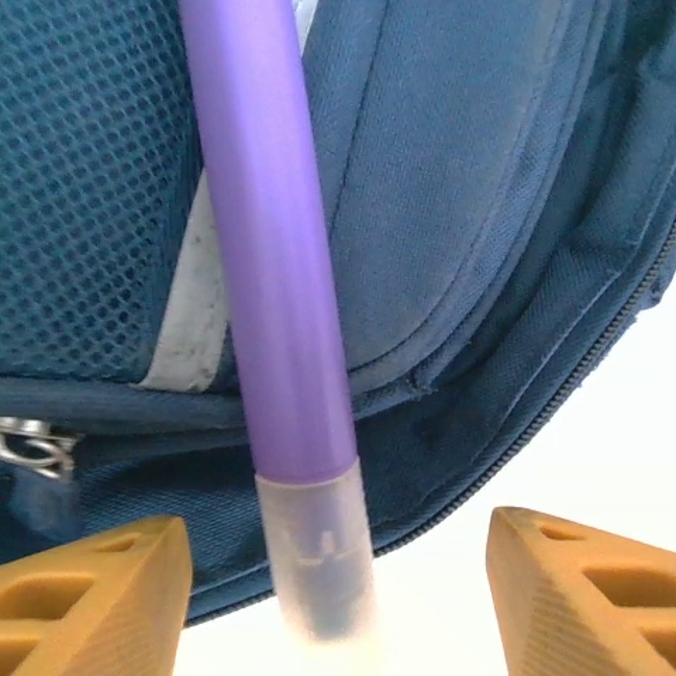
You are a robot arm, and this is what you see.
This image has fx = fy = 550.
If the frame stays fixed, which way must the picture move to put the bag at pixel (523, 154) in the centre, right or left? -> Left.
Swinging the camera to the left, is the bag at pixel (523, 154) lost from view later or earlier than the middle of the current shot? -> Earlier.
